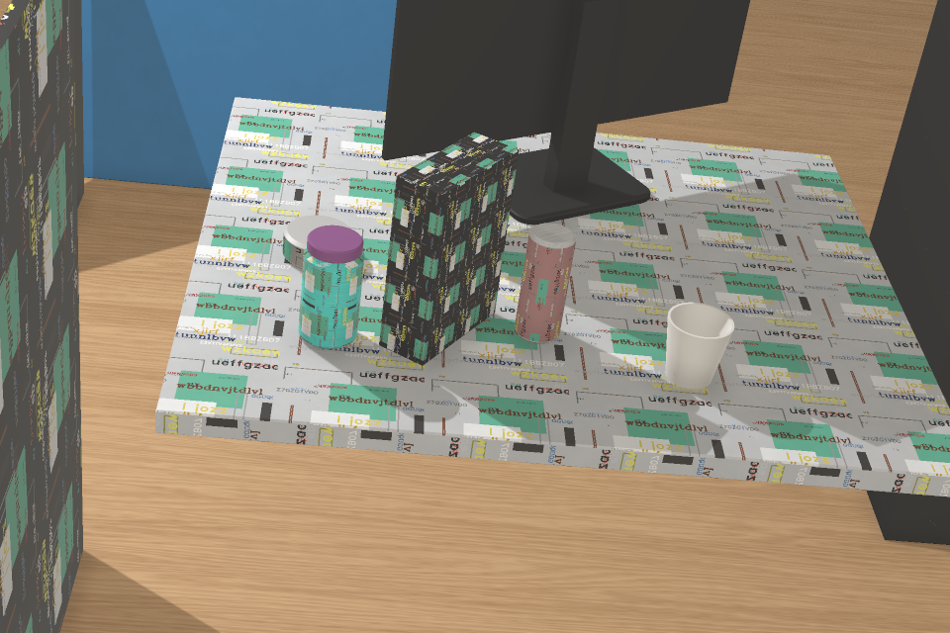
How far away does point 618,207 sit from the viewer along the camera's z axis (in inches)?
83.51

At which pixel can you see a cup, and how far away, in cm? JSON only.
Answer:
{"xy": [696, 343], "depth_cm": 173.2}

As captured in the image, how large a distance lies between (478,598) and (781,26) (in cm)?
311.5

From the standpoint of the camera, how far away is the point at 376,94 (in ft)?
12.302

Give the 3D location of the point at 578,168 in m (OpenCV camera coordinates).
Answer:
(0.139, -0.198, 2.121)

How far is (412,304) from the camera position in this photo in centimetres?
172.1

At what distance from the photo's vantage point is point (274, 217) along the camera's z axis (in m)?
1.993

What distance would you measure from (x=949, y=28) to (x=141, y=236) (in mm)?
1834

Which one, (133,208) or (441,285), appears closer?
(441,285)

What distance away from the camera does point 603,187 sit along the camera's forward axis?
7.050 feet

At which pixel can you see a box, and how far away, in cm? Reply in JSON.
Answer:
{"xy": [446, 246], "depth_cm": 168.8}

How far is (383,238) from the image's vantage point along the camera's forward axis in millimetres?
1979

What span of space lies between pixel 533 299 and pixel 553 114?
389 mm

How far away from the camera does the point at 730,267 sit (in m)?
2.023

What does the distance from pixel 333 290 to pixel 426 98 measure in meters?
0.356

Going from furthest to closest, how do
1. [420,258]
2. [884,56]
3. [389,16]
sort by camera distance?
[884,56] > [389,16] > [420,258]

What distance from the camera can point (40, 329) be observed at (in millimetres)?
2169

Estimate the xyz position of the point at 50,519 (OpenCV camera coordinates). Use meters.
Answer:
(-0.640, 0.307, 2.388)

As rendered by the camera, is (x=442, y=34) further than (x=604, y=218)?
No
